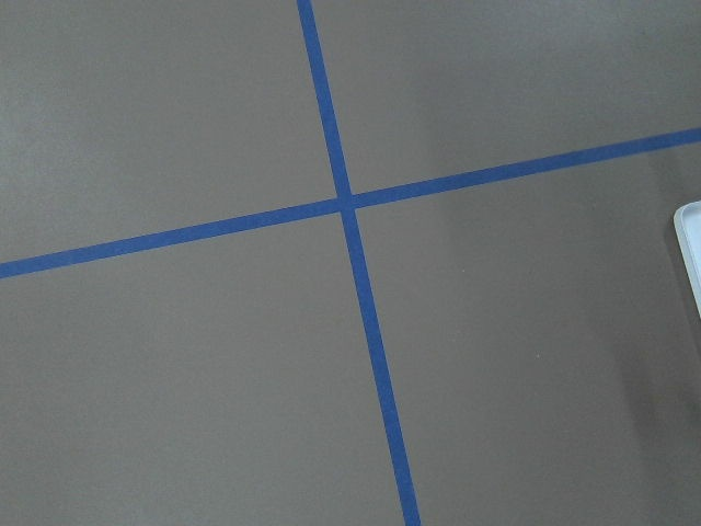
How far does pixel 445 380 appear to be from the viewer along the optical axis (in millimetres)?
335

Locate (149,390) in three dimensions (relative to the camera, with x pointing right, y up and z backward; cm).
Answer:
(-13.1, -8.1, -33.1)

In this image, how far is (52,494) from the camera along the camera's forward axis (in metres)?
0.322

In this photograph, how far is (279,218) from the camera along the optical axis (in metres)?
0.346

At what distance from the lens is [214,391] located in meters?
0.331

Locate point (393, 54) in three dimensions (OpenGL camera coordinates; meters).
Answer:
(0.030, 0.150, -0.361)

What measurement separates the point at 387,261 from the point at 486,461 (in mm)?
145

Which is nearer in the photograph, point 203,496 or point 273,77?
point 203,496

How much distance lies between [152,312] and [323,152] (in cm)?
15.7

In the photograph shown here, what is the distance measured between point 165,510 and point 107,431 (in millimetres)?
62

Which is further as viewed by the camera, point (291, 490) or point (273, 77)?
point (273, 77)

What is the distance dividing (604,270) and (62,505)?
0.385m

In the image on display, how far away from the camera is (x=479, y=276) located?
0.344m

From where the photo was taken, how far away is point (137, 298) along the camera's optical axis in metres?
0.338

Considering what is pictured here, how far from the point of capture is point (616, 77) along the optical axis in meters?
0.363

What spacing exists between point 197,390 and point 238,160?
156mm

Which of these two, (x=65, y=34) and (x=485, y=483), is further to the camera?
(x=65, y=34)

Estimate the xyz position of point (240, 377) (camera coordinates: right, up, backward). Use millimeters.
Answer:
(-72, -73, -333)

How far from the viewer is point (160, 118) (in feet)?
1.156

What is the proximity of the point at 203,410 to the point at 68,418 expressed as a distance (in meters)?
0.087

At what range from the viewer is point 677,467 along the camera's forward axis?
0.331 m
